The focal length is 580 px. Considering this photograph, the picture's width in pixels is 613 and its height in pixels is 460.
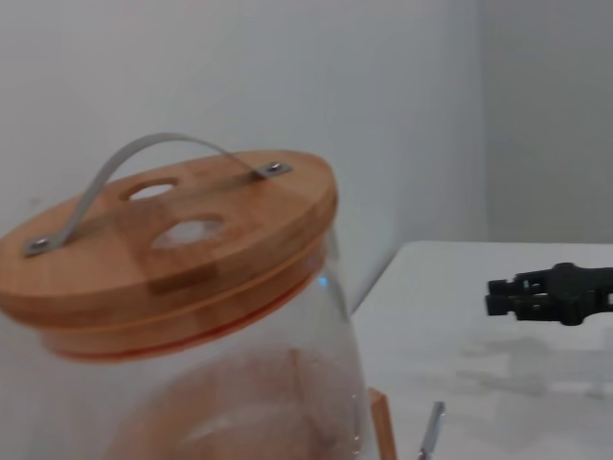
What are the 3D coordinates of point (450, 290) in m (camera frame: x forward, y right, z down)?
(0.704, 0.181, 0.070)

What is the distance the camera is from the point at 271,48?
1.791 ft

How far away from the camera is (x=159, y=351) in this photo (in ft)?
0.680

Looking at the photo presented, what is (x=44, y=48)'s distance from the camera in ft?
1.156

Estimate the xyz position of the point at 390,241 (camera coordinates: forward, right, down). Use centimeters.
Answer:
(80.8, 12.5, 1.2)

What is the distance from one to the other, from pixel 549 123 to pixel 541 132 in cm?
2.2

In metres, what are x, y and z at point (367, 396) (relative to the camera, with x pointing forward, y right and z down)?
(0.383, 0.044, 0.107)

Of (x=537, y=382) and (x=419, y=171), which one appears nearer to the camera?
(x=537, y=382)

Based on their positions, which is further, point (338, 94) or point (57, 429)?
point (338, 94)

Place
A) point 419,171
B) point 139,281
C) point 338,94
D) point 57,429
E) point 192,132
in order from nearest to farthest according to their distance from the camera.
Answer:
point 139,281, point 57,429, point 192,132, point 338,94, point 419,171

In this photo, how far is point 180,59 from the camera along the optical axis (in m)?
0.448

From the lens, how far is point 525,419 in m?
0.497

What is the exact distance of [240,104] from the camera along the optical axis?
51.2cm

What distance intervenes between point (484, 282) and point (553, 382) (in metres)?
0.193

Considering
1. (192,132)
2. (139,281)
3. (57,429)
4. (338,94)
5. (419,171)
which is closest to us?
(139,281)

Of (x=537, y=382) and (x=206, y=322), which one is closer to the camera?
(x=206, y=322)

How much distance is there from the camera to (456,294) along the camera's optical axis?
0.693m

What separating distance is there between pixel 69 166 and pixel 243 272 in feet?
0.710

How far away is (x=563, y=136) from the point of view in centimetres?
107.8

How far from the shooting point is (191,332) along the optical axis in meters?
0.205

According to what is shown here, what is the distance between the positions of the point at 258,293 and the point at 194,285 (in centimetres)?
2.5

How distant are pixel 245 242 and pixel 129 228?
6.5 cm

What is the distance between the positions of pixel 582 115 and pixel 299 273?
987mm
